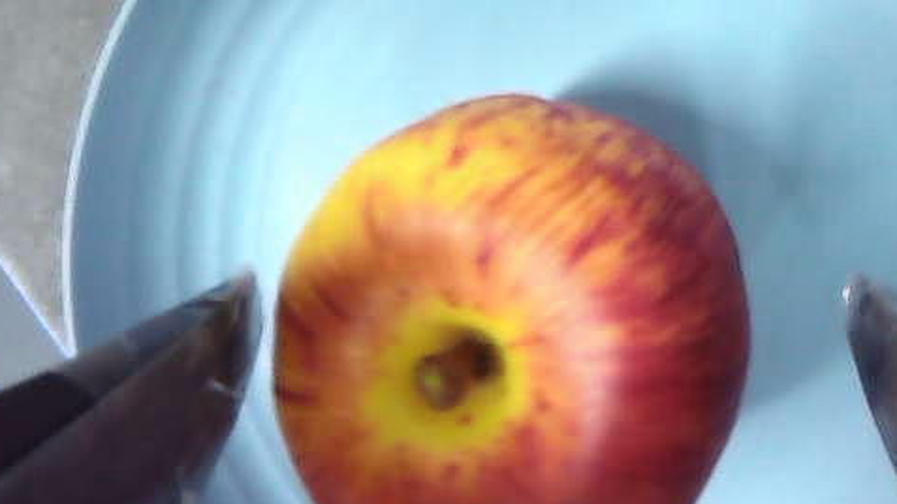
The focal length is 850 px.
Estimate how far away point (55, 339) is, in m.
0.195
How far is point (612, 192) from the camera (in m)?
0.105
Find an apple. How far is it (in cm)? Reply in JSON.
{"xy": [514, 324], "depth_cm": 10.3}
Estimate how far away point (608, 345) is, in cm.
10.1
